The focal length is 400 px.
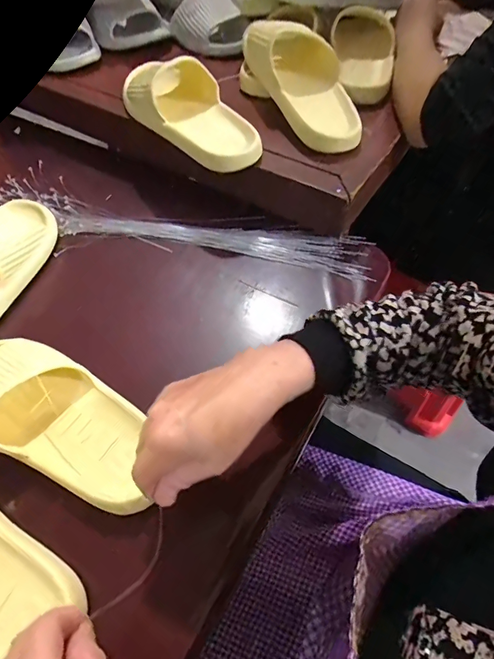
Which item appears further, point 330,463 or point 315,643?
point 330,463

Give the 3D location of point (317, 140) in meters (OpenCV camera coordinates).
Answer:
(0.089, -0.237, 0.504)

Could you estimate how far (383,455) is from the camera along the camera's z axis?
2.161 feet

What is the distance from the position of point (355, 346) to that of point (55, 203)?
49.7 cm

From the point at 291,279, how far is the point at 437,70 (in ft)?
1.052

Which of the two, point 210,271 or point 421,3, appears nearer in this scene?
point 210,271

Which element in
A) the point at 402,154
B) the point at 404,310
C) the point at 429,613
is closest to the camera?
the point at 429,613

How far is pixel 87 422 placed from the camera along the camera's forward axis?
1.278 ft

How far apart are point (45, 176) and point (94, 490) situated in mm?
508

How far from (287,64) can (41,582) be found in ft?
2.088

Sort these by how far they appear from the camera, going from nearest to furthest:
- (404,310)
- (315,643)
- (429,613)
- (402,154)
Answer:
1. (429,613)
2. (404,310)
3. (315,643)
4. (402,154)

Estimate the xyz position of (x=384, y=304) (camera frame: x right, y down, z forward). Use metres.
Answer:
(0.120, -0.022, 0.351)

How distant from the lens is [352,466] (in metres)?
0.602

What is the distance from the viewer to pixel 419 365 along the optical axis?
345 millimetres

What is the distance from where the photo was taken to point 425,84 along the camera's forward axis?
1.654 ft

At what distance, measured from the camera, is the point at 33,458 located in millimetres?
364

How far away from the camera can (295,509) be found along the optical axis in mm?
577

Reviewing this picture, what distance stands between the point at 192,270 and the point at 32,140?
0.442 m

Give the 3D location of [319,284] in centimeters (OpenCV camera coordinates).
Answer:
(9.0, -5.6, 49.6)

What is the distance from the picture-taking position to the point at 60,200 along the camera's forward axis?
59.3 centimetres

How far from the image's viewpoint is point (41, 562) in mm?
317

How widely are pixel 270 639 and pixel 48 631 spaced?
0.375 m
